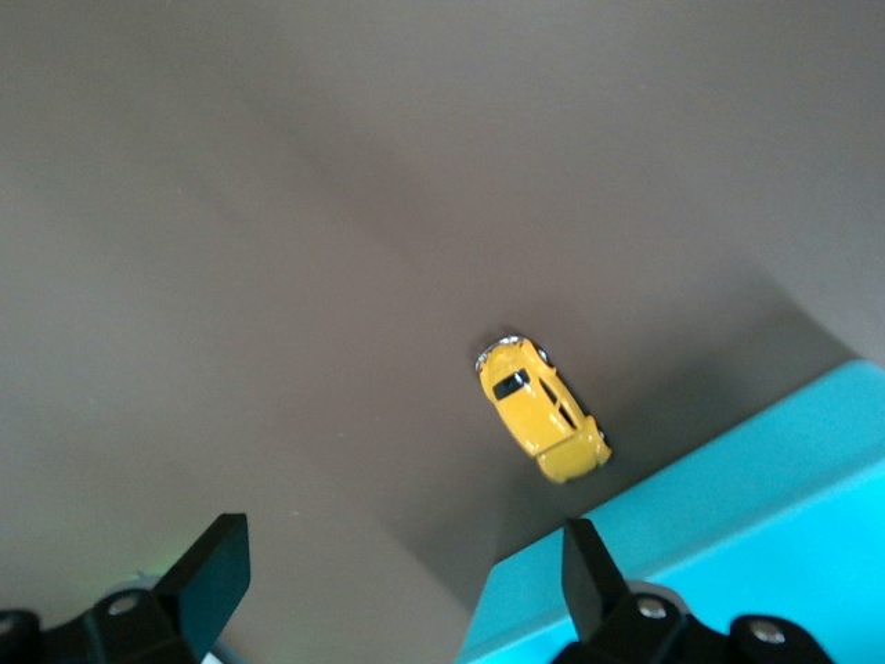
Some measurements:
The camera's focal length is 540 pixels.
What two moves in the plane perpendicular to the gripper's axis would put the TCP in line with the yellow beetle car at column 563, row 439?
89 mm right and 29 mm down.
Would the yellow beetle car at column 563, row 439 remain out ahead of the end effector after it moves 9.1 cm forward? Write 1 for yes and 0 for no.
1
